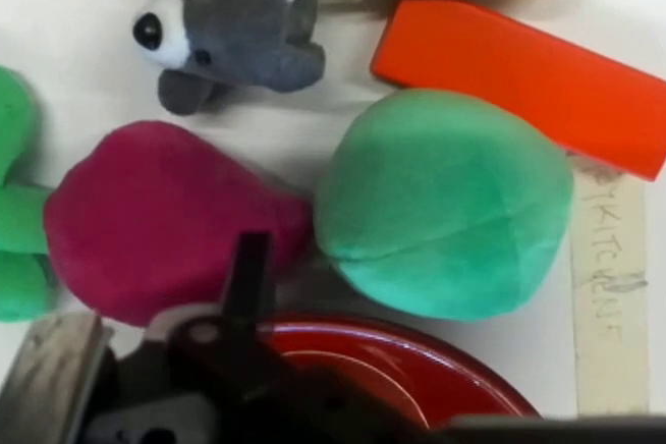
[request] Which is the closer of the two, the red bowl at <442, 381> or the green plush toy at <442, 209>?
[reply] The green plush toy.
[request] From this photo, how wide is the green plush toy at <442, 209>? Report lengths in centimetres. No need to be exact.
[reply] 6 cm.
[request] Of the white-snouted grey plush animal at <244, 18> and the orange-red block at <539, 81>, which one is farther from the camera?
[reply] The orange-red block.
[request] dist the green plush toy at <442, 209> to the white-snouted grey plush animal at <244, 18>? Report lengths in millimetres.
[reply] 64 mm.
